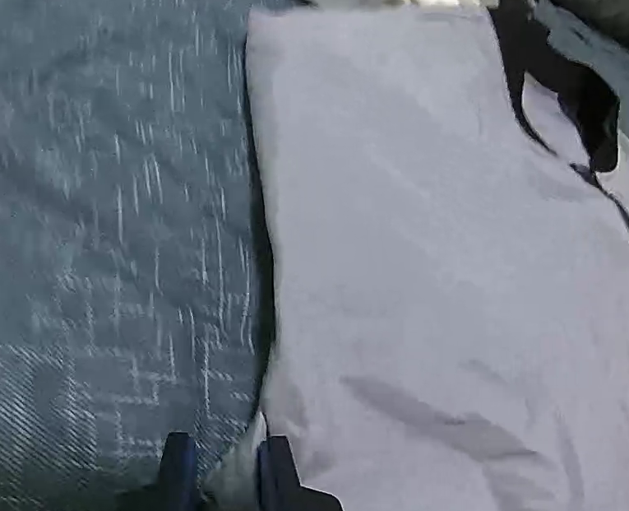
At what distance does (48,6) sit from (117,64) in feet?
0.218

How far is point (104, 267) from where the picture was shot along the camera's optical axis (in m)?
0.149

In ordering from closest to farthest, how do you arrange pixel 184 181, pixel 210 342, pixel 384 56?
pixel 210 342, pixel 184 181, pixel 384 56

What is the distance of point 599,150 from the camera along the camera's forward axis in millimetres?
352

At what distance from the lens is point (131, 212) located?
0.164m

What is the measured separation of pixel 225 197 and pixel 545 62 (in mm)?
337

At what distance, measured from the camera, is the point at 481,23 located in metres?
0.324

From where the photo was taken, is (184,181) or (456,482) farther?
(184,181)

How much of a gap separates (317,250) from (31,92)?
0.134 metres

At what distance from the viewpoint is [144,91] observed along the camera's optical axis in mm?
202

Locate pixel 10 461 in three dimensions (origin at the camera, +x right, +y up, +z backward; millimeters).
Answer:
(-78, -53, -106)

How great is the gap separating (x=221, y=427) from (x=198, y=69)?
0.552 ft

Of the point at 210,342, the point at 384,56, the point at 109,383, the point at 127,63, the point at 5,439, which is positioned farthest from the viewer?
the point at 384,56

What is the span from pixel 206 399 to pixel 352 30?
0.665ft

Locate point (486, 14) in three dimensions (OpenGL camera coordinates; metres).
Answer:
(0.134, 0.179, -0.331)

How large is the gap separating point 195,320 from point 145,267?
0.024 metres

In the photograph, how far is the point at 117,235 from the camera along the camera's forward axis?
0.514 ft

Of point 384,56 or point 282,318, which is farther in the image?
point 384,56

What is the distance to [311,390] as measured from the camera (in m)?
0.134

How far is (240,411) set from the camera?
0.145 meters

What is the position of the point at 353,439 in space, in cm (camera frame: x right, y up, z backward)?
(1.2, -5.0, -13.1)

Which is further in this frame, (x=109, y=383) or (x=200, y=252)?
(x=200, y=252)

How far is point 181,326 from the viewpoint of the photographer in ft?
0.494
